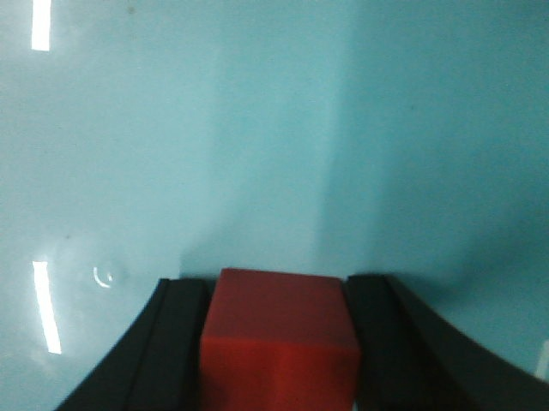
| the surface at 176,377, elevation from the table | 45 millimetres |
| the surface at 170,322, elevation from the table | 28 millimetres |
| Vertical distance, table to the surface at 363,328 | 26 millimetres |
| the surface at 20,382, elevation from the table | 0 millimetres |
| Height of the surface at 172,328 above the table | 30 millimetres |
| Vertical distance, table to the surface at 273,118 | 0 millimetres |
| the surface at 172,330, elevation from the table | 31 millimetres |
